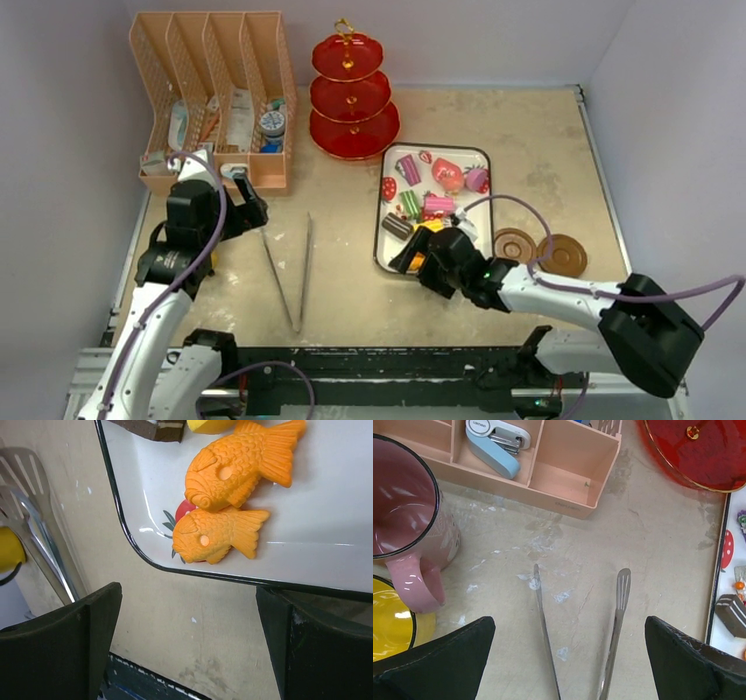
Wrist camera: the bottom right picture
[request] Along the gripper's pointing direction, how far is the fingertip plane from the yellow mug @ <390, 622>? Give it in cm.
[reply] 5.9 cm along the approach axis.
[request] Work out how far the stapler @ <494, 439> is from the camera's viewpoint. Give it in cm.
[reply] Roughly 27.0 cm.
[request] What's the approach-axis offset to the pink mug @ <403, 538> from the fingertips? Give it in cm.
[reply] 13.3 cm from the fingertips.
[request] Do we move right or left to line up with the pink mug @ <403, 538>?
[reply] Left, as far as I can tell.
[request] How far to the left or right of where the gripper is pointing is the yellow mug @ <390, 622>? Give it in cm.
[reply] Should be 18.8 cm left.
